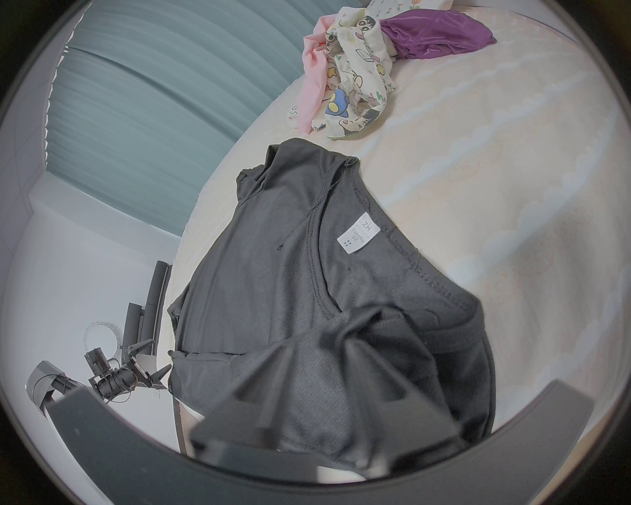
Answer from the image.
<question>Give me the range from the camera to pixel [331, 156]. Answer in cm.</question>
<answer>about 16.8 centimeters</answer>
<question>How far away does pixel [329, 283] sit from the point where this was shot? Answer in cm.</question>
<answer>about 13.8 centimeters</answer>
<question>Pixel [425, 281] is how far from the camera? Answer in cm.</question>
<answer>about 9.1 centimeters</answer>
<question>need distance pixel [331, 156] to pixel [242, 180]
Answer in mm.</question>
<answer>about 232 millimeters</answer>
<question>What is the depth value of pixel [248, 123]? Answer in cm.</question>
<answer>about 119.5 centimeters</answer>
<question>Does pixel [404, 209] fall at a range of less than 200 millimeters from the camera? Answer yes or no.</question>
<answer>yes</answer>
